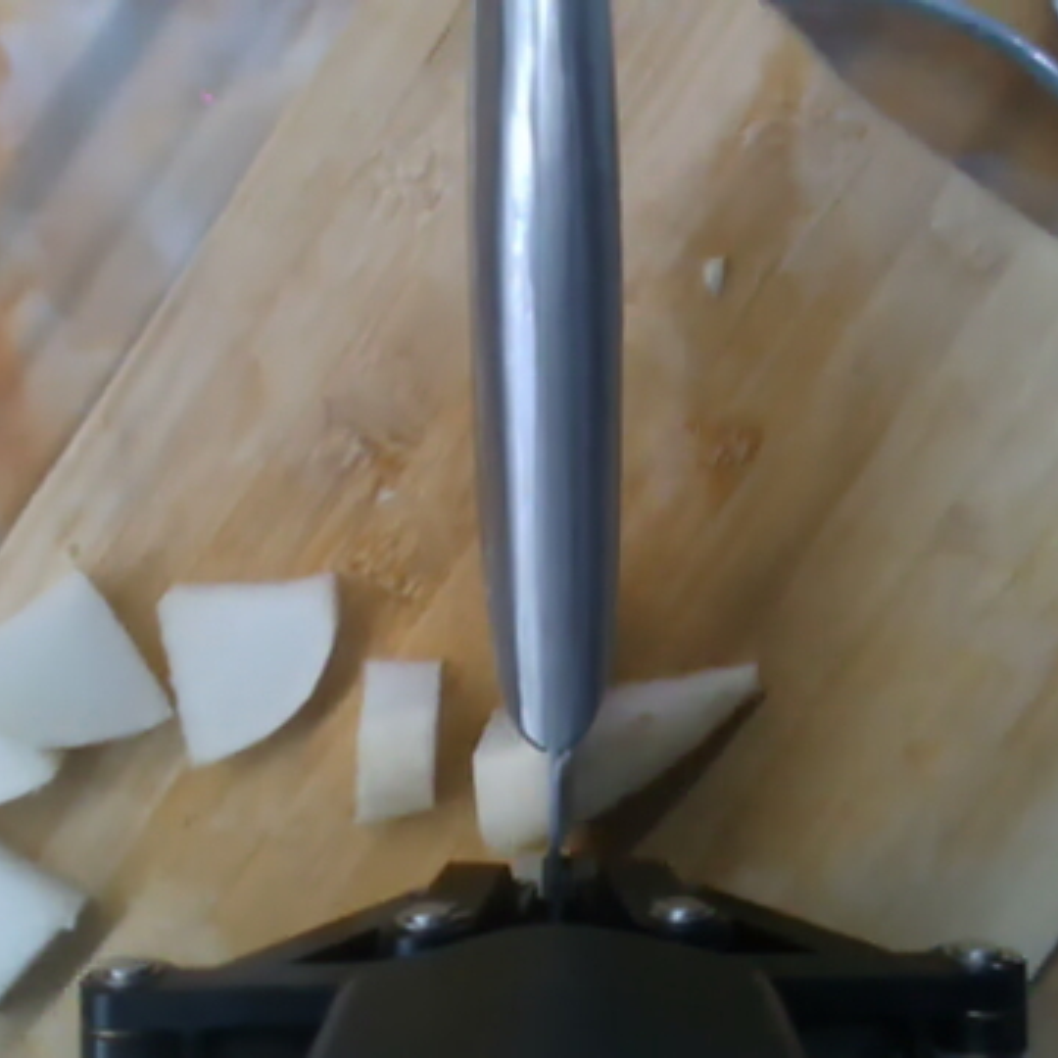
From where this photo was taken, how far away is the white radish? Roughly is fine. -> 269 mm.
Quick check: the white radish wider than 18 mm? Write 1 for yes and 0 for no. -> 1
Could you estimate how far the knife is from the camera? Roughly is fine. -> 147 mm.
